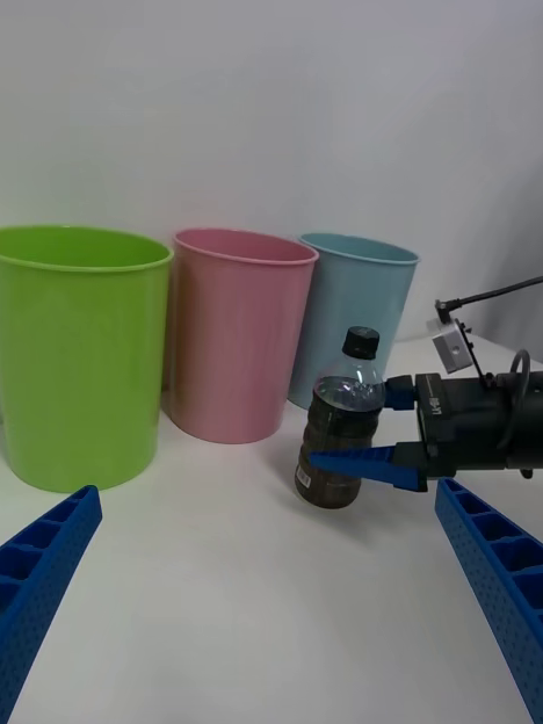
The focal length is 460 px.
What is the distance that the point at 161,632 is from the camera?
29.8 cm

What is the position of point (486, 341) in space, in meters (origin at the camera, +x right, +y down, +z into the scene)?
(0.482, -0.045, 1.016)

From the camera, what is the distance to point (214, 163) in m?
0.53

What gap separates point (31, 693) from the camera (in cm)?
25.3

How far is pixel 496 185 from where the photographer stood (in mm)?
891

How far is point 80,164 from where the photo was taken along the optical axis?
453 millimetres

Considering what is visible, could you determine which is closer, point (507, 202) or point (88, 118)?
point (88, 118)

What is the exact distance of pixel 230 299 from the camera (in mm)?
442

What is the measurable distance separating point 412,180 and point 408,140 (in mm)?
62

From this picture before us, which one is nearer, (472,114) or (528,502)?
(528,502)

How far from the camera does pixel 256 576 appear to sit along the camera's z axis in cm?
35.2

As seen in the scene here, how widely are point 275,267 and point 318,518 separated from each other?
23.8 cm

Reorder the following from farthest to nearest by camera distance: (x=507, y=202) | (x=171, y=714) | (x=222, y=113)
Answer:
(x=507, y=202), (x=222, y=113), (x=171, y=714)

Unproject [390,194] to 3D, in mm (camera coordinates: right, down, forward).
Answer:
(189, -267, 726)

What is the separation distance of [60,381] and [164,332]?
0.10 metres

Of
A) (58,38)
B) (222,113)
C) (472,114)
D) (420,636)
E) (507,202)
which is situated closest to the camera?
(420,636)

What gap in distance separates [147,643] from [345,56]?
0.66 metres

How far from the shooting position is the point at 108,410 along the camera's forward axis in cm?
38.5

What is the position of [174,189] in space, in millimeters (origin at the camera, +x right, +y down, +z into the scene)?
(-109, -194, 515)

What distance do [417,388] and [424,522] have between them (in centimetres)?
14.6

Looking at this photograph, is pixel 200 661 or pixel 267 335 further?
pixel 267 335

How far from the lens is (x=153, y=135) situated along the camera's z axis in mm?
480

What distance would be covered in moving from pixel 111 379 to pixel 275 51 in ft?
1.38
